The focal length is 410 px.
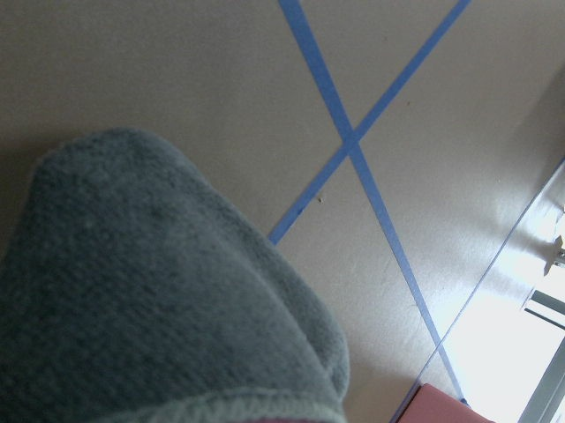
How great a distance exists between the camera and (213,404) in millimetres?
71

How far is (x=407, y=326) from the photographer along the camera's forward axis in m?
0.426

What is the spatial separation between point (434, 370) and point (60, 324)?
580 millimetres

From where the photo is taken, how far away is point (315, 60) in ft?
0.665

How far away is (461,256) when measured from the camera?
1.519 feet

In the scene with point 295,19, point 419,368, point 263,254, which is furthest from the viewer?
point 419,368

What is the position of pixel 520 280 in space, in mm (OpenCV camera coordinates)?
(426, 127, 734)

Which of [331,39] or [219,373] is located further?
[331,39]

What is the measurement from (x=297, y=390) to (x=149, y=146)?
0.254 feet

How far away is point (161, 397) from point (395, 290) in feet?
1.072

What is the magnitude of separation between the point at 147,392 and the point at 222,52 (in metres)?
0.136

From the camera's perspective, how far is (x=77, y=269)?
0.084 metres

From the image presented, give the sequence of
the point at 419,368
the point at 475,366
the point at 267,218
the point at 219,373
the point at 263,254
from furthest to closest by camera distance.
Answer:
the point at 475,366 > the point at 419,368 > the point at 267,218 > the point at 263,254 > the point at 219,373

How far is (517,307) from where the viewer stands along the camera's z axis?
81.8 centimetres

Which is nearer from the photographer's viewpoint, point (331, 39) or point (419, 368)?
point (331, 39)

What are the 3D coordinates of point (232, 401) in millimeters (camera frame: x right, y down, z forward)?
(-9, 34, 73)

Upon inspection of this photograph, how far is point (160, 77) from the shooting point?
15.2 cm

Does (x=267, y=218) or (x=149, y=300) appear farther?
(x=267, y=218)

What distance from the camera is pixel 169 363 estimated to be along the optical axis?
0.074 metres

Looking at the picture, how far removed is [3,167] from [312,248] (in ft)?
0.566

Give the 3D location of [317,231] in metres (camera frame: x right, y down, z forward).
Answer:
(0.021, 0.013, 0.256)

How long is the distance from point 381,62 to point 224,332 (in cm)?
20.6

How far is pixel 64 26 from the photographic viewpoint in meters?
0.126
